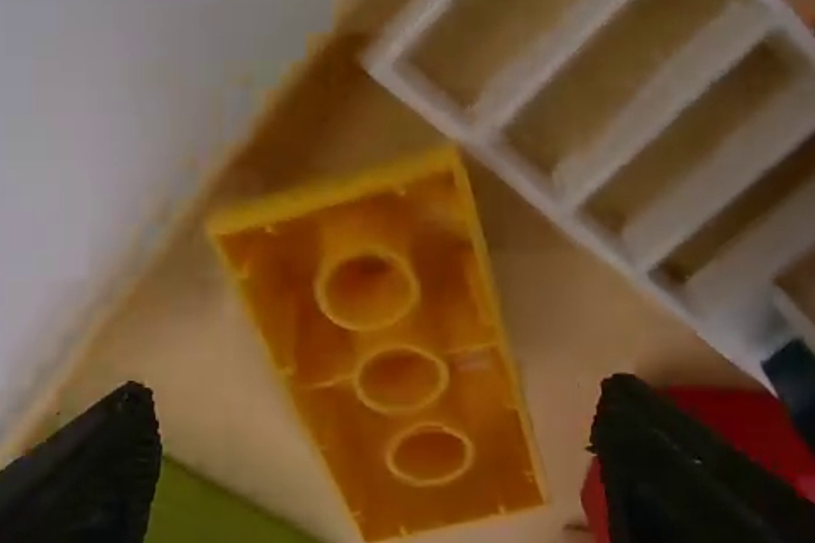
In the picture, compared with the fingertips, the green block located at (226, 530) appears lower.
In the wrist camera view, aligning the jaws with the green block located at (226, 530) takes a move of 31 mm left and 51 mm down.
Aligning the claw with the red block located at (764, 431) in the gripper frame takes 73 mm right and 25 mm down.
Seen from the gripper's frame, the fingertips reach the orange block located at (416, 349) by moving 5 mm right, 9 mm up and 4 mm forward.
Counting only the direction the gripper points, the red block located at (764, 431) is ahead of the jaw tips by 20 mm.
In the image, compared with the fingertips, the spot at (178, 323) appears higher.
